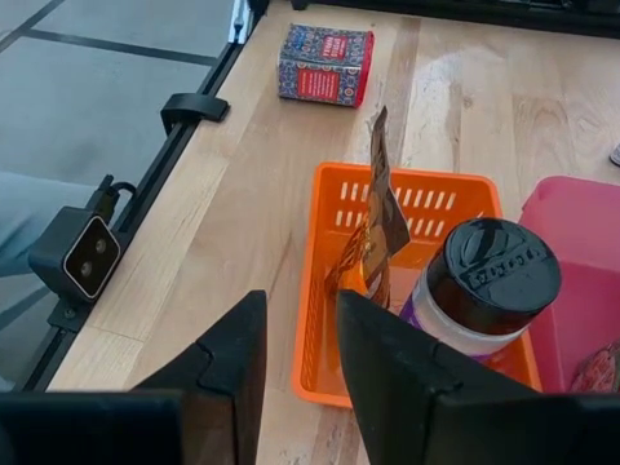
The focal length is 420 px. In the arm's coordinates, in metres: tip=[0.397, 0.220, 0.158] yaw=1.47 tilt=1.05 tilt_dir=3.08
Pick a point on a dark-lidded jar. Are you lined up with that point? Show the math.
Dark-lidded jar: pixel (485, 291)
Going straight down, the gripper lands at: (297, 446)
Offset right in the picture ≈ 0.068 m
Offset up in the picture ≈ 0.024 m
Picture right, in the arm's axes = (cos(yaw), sin(yaw)) = (cos(1.47), sin(1.47)) = (0.101, 0.995)
Picture up, in the arm's axes = (-sin(yaw), cos(yaw)) = (-0.995, 0.101)
Move = offset right * picture right + offset up * picture up = 0.068 * (0.101, 0.995) + 0.024 * (-0.995, 0.101) = (-0.017, 0.070) m
New position = tip + move = (0.397, 0.220) + (-0.017, 0.070) = (0.380, 0.290) m
Length of the move = sqrt((-0.017)^2 + 0.070^2) = 0.072 m
Lined up (within 0.02 m)? 0.072 >= 0.02, so no
